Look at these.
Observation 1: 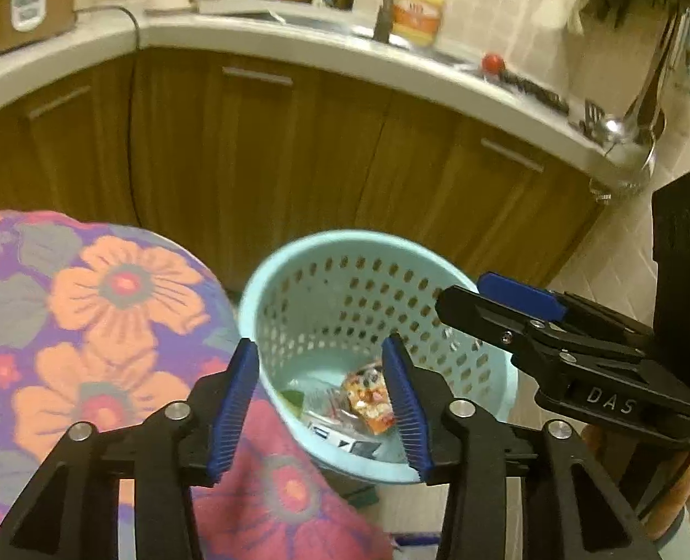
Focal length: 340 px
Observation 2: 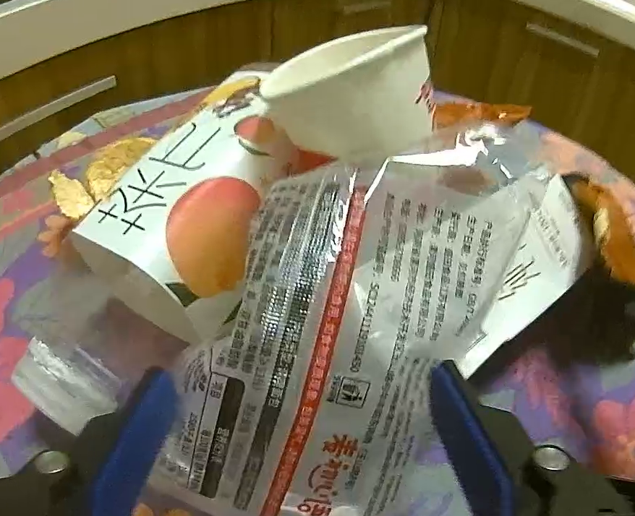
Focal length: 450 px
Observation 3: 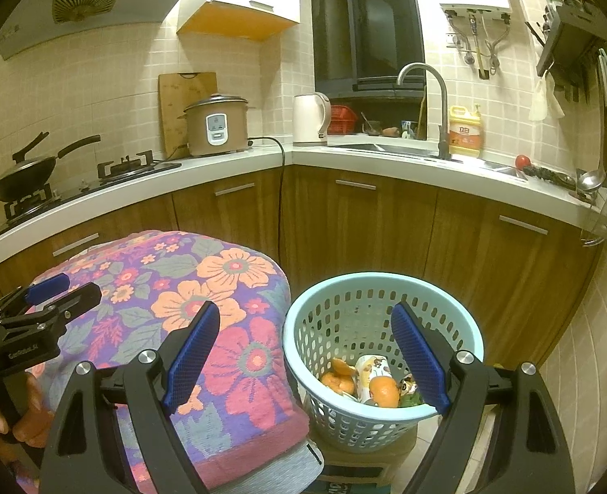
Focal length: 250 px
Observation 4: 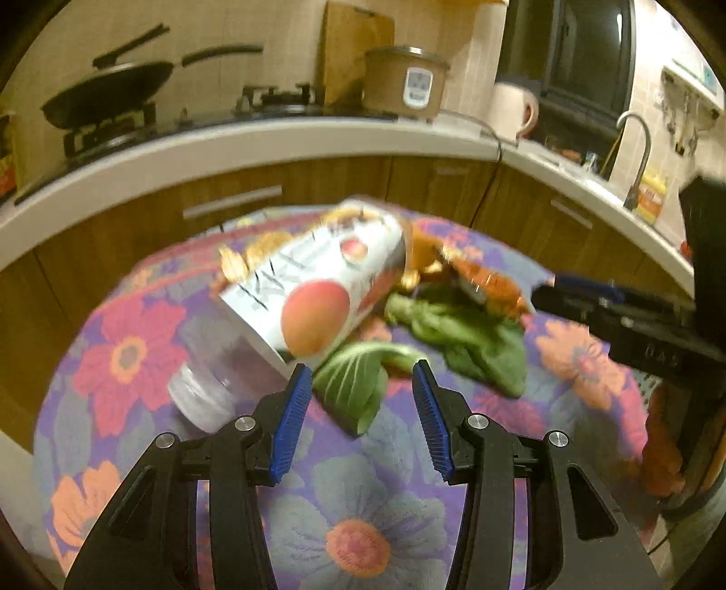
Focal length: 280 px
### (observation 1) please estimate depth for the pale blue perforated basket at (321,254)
Seen from the camera, the pale blue perforated basket at (321,254) lies at a depth of 36.8 cm.

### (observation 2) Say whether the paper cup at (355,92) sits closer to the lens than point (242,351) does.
no

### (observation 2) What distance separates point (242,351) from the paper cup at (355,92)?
Straight-line distance, point (242,351) to the paper cup at (355,92): 9.0 cm.

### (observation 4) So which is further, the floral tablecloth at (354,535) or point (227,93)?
Comparing the floral tablecloth at (354,535) with point (227,93), the object at greater depth is point (227,93).

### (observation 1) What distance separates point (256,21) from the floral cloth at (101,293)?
Measured point to point, point (256,21) and the floral cloth at (101,293) are 63.4 cm apart.

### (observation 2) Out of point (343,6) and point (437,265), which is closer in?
Comparing point (343,6) and point (437,265), the smaller distance from the camera belongs to point (437,265).

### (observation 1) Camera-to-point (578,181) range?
In camera coordinates, point (578,181) has a depth of 54.3 cm.

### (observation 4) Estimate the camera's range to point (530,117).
Seen from the camera, point (530,117) lies at a depth of 69.2 cm.

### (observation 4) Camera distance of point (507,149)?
Seen from the camera, point (507,149) lies at a depth of 64.8 cm.

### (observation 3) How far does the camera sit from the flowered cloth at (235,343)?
Seen from the camera, the flowered cloth at (235,343) lies at a depth of 22.0 cm.

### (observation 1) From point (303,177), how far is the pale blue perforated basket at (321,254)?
The segment joining point (303,177) and the pale blue perforated basket at (321,254) has a length of 36.3 cm.

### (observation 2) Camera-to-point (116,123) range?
The distance from the camera to point (116,123) is 32.4 cm.

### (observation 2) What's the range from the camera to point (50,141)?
From the lens, point (50,141) is about 30.9 cm away.

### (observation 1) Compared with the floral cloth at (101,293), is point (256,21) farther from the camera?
yes

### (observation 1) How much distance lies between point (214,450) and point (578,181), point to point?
The distance separating point (214,450) and point (578,181) is roughly 73.1 cm.

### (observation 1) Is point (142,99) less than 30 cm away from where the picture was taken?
no

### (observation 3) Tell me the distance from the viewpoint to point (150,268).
Point (150,268) is at a depth of 34.7 cm.

